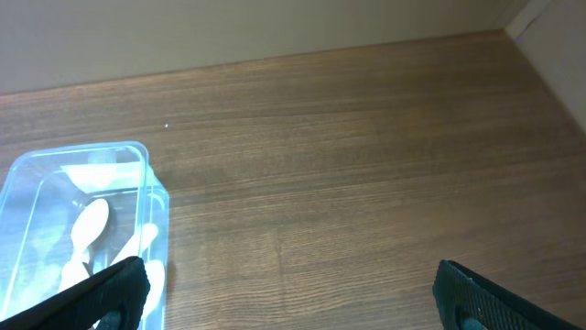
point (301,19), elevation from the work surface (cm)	6.9
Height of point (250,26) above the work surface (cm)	6.7
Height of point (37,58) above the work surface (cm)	5.5
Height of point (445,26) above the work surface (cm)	2.3
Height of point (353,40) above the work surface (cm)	1.7
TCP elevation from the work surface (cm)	26.2
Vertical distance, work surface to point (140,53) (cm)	4.2
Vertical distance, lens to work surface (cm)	36.2
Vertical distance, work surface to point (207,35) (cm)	6.0
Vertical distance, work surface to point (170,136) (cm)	0.0
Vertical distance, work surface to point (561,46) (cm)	4.4
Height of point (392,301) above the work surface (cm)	0.0
